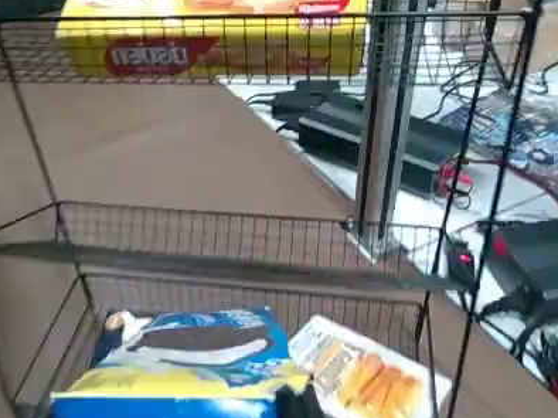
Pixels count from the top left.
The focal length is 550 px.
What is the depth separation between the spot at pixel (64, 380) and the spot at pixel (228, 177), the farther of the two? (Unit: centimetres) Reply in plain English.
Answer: It's 30 cm deeper.
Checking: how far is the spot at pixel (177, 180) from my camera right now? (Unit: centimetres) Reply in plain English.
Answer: Approximately 88 cm.
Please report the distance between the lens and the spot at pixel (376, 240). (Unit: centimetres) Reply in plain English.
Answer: It's 75 cm away.
